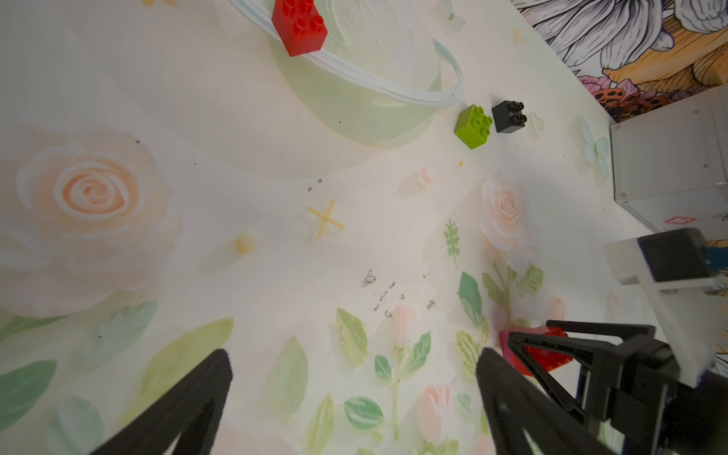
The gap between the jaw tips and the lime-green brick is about 27.2 cm.
